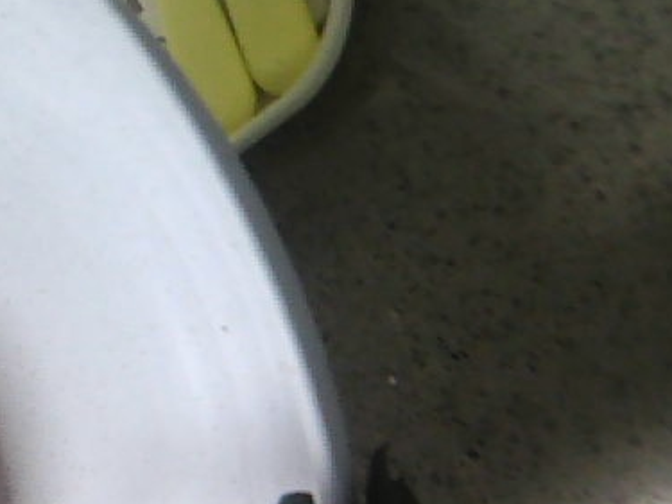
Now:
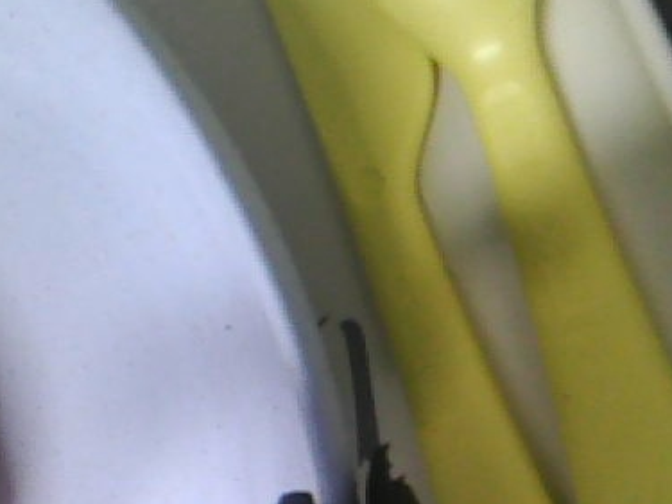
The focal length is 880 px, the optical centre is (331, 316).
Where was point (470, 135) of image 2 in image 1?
out of view
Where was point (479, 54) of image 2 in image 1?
out of view
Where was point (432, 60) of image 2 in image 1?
out of view
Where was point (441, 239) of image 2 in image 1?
out of view
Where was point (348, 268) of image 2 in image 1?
out of view
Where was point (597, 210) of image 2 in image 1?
out of view
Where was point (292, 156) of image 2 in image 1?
out of view
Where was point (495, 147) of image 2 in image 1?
out of view
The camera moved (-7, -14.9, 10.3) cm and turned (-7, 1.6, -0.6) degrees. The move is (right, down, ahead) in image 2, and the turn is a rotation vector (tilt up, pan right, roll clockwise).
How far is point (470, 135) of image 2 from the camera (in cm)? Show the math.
Match in image 1: out of view, so can't triangulate
Depth by eye ≈ 13.3 cm
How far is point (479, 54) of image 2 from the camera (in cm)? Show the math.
Match in image 1: out of view, so can't triangulate
Depth by eye ≈ 12.8 cm
